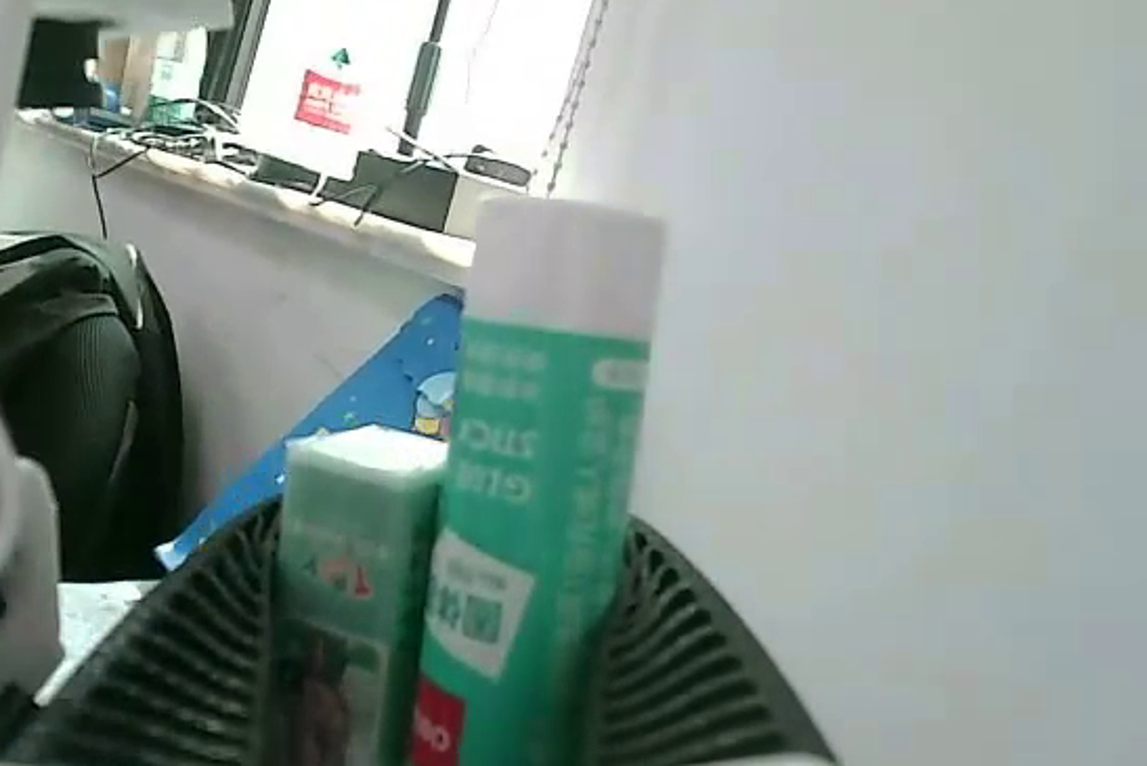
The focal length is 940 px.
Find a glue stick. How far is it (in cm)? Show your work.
Location: (563, 290)
Opposite edges: (442, 504), (625, 528)
Size in the image = √((625 − 442)² + (528 − 504)²) = 185 px
True size ≈ 2.0 cm
Distance from the camera = focal length × true size / size in the image = 940 × 2.0 / 185 = 10.2 cm
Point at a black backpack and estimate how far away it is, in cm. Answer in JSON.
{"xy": [53, 315], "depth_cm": 76.8}
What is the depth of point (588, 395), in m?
0.096
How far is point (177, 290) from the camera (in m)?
1.045
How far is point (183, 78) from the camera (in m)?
1.344
